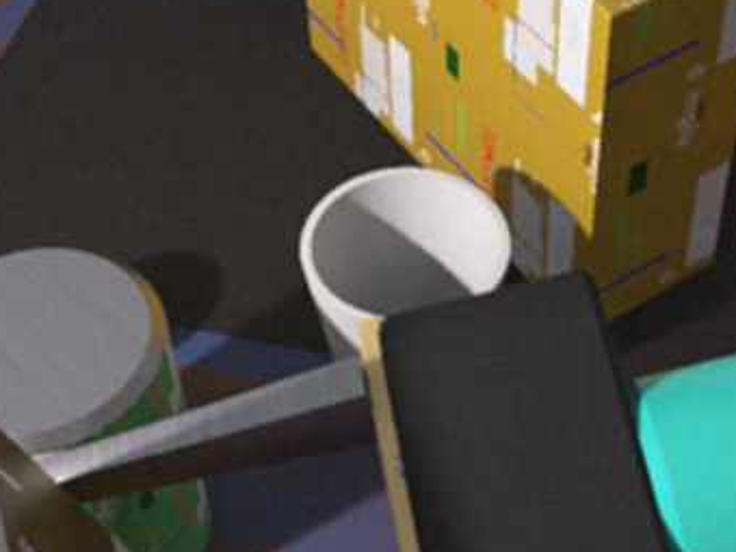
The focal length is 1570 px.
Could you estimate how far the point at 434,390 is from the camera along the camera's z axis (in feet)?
1.123

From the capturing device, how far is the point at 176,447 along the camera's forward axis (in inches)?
14.43

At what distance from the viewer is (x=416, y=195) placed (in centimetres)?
53.6

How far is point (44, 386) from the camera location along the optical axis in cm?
44.2

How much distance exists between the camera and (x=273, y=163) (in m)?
0.645

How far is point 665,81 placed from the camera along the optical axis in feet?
1.639

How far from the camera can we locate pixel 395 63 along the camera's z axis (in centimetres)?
61.7

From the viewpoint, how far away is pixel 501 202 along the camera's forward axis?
589mm
